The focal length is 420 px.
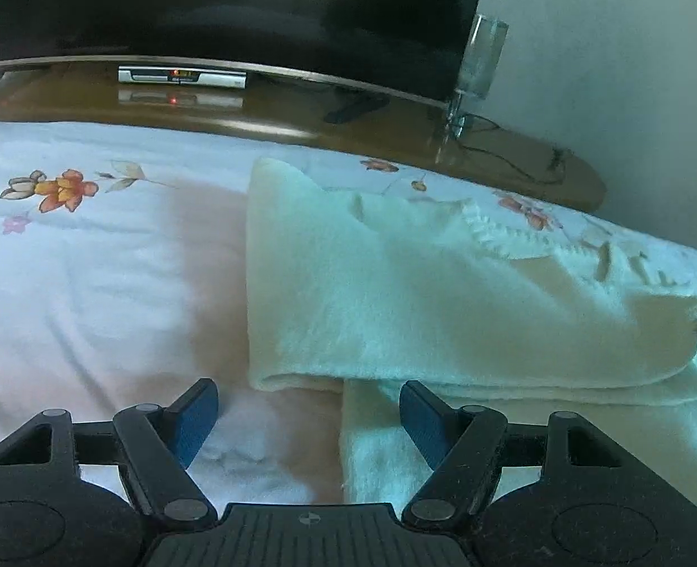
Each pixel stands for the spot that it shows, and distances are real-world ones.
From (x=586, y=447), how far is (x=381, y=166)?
1.015ft

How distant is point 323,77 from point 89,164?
1.938 feet

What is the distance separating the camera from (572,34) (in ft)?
2.786

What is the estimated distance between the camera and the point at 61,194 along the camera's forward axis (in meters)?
0.215

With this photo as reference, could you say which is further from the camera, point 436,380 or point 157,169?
point 157,169

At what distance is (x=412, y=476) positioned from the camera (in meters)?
0.132

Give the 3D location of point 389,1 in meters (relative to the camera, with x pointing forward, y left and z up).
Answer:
(0.643, -0.086, 0.511)

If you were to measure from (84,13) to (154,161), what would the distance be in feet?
2.253

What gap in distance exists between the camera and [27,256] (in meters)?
0.166

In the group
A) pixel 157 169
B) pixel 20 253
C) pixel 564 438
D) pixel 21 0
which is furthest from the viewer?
pixel 21 0

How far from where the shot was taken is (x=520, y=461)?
0.292ft

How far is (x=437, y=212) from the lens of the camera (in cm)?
30.0

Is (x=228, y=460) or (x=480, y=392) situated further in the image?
(x=480, y=392)

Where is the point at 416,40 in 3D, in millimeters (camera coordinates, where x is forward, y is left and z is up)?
(689, -136, 453)

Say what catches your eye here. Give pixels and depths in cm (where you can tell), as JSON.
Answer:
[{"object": "glass lamp", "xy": [478, 61]}, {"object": "set-top box", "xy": [182, 75], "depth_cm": 71.9}, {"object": "wooden TV bench", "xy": [252, 115], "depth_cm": 71.5}, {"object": "white floral sheet", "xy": [46, 258], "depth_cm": 16.9}, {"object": "small pale cream knitted garment", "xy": [422, 293], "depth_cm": 18.9}]

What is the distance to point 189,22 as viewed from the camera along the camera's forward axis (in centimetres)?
65.0

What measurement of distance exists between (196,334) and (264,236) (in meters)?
0.053

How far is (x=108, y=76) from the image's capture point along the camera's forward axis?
2.367 feet
